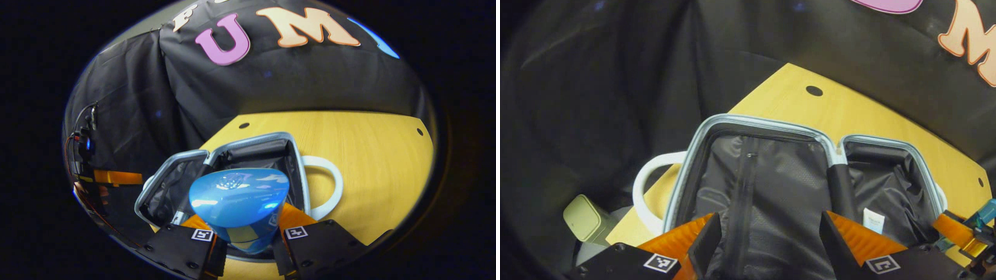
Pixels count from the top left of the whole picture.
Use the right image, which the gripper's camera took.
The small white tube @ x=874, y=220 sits 26 centimetres from the camera.
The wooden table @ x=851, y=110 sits 52 centimetres from the camera.
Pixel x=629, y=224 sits 23 centimetres from the camera.
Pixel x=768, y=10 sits 50 centimetres from the camera.
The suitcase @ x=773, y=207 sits 25 centimetres from the camera.
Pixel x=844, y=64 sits 52 centimetres from the camera.
